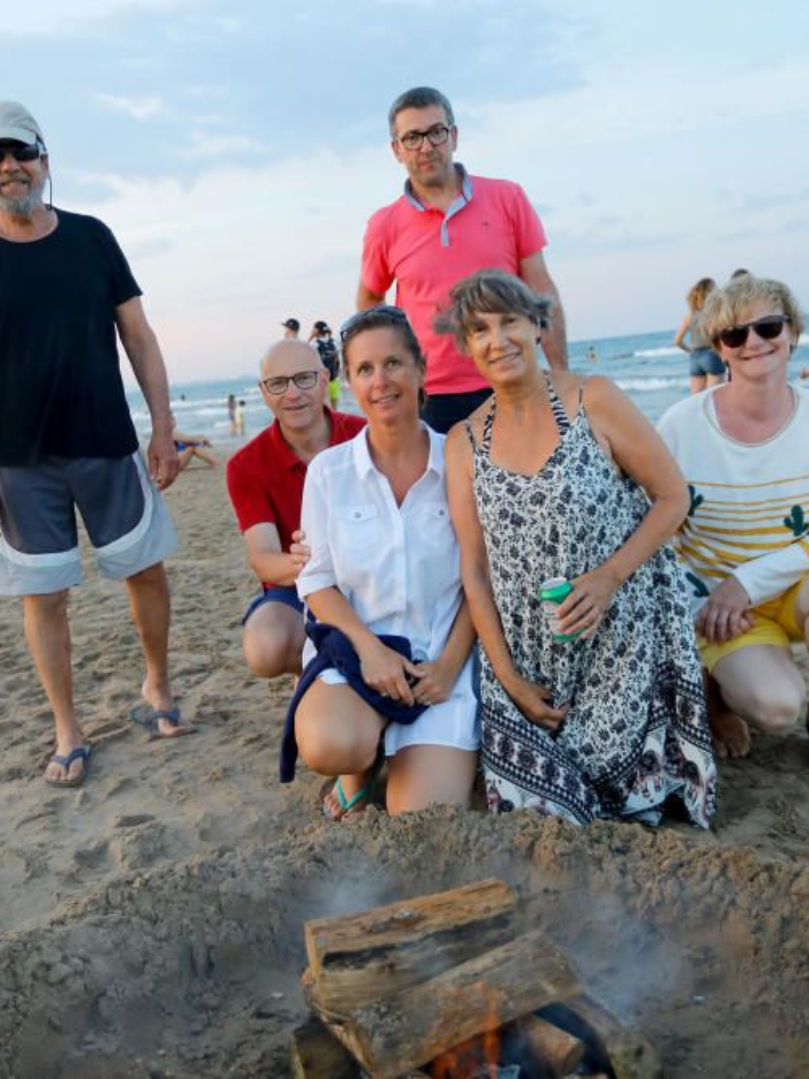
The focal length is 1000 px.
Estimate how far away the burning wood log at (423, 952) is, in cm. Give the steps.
Edge pixels: (302, 975), (518, 925)
True span: about 41.3 cm
Span in the image = sqrt((518 - 302)^2 + (975 - 925)^2) = 222 px
Depth = focal length * true span / span in the image = 1000 * 41.3 / 222 = 186.0 cm
